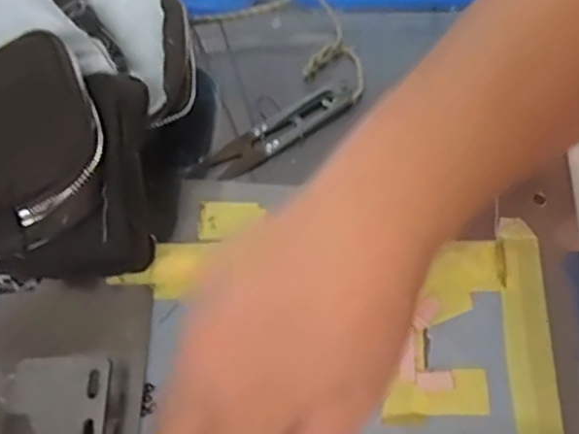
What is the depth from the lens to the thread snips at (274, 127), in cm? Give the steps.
Edges: (201, 174), (346, 86)
True size across the view ≈ 10.9 cm
Size in pixels = sqrt((346 - 201)^2 + (174 - 86)^2) = 170 px
Focal length ≈ 590 px
Distance = focal length * true size / size in pixels = 590 * 10.9 / 170 = 37.8 cm
